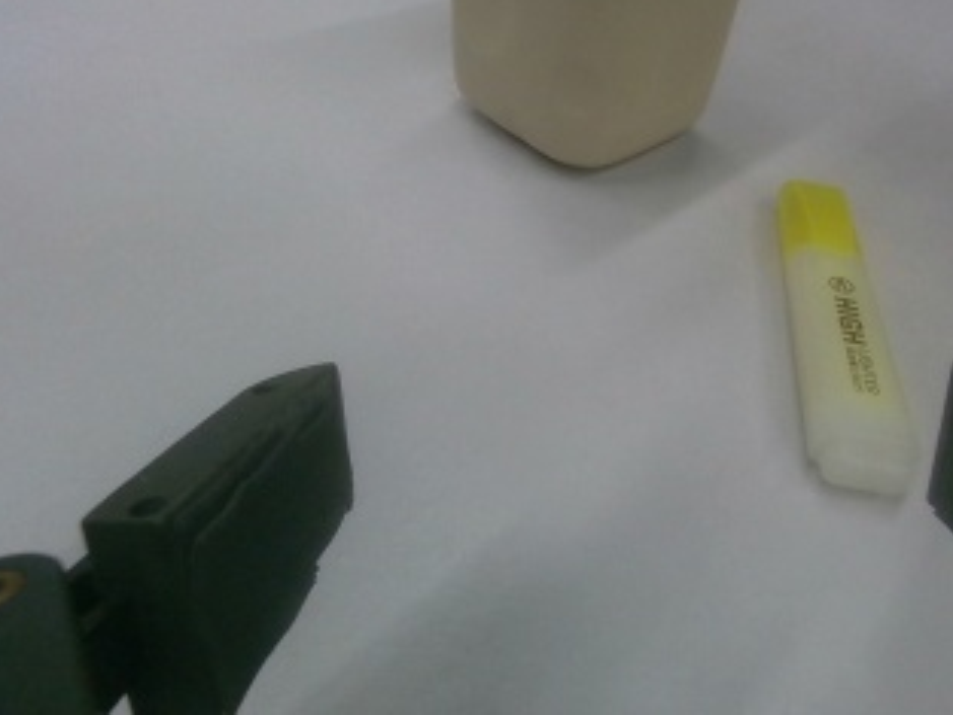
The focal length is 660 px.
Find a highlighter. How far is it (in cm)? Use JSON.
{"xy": [860, 436], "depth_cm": 15.4}
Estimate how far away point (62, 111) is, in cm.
22.4
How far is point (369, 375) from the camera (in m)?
0.166
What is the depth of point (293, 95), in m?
0.249
